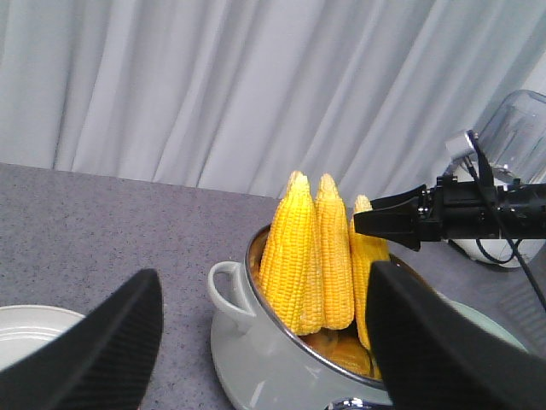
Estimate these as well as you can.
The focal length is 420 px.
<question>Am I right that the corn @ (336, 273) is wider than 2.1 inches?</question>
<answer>No.</answer>
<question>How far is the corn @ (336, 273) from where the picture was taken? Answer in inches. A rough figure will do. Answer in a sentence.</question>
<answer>The corn @ (336, 273) is at a depth of 19 inches.</answer>
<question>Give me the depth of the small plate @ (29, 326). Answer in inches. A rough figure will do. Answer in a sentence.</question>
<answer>The estimated depth of the small plate @ (29, 326) from the camera is 16 inches.</answer>
